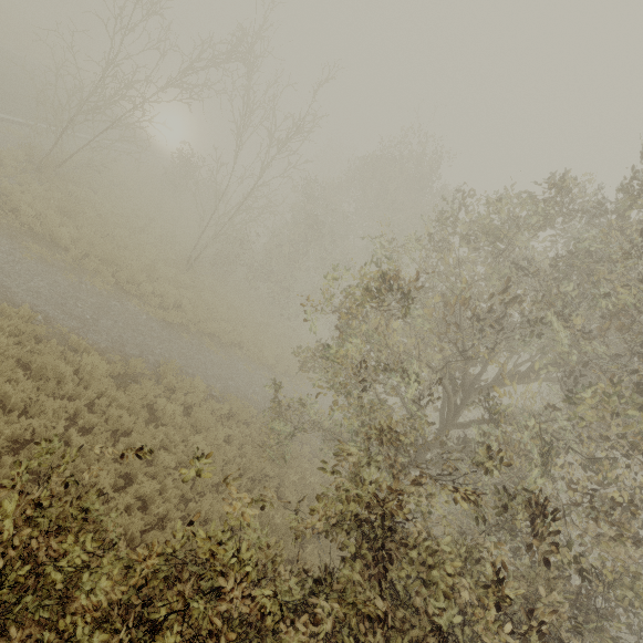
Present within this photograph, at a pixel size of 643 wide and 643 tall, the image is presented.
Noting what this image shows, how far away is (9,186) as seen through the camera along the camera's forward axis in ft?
37.9

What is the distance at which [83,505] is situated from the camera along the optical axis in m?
3.47

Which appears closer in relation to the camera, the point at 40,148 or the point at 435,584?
the point at 435,584

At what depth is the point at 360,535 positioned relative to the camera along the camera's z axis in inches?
177

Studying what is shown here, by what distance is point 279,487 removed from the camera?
11365mm

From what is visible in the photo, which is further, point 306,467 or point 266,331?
point 266,331

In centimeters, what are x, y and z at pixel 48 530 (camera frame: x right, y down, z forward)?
(-250, 191, 311)

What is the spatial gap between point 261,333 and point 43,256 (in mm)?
10106

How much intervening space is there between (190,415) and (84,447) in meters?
3.39

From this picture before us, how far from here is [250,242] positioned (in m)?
21.2

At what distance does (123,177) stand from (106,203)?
4.55 m

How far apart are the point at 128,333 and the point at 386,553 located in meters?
10.4

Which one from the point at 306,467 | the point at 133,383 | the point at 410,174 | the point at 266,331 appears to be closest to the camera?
the point at 133,383

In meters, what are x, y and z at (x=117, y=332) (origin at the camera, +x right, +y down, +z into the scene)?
(-6.40, 0.35, 10.90)

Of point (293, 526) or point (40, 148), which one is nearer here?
point (293, 526)

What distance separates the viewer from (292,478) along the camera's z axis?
11.4m

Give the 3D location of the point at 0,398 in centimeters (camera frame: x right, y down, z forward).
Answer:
(-639, 154, 680)

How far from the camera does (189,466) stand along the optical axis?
9060 mm

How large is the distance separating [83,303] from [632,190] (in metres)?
13.5

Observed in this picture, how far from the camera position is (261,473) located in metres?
10.7

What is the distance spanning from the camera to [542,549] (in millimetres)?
5700

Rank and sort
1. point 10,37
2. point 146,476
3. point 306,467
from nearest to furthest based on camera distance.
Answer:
1. point 146,476
2. point 306,467
3. point 10,37

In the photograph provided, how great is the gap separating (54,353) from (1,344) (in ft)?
4.14
